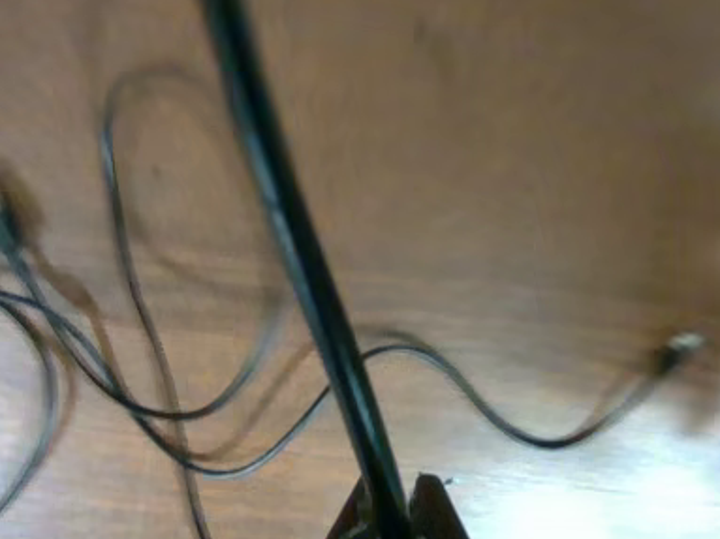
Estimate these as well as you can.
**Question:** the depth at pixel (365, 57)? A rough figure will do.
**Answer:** Approx. 11 inches

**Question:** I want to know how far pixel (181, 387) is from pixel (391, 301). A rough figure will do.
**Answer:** Approx. 4 inches

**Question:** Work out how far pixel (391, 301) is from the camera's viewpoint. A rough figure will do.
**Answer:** Approx. 12 inches

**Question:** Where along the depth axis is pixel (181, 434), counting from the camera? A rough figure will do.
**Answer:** Approx. 12 inches

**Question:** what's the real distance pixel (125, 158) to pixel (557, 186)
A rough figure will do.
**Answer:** Approx. 8 inches

